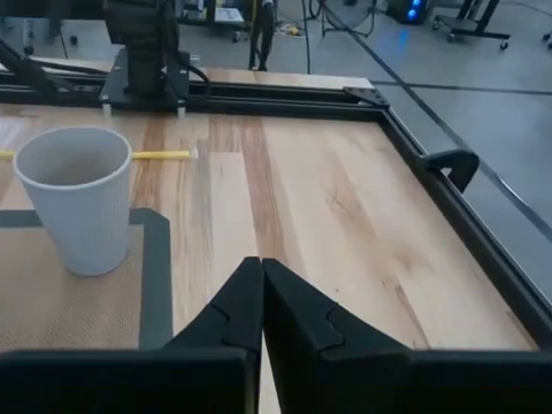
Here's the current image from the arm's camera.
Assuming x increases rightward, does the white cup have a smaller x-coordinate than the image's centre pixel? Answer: yes
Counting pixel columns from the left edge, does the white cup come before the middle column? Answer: yes
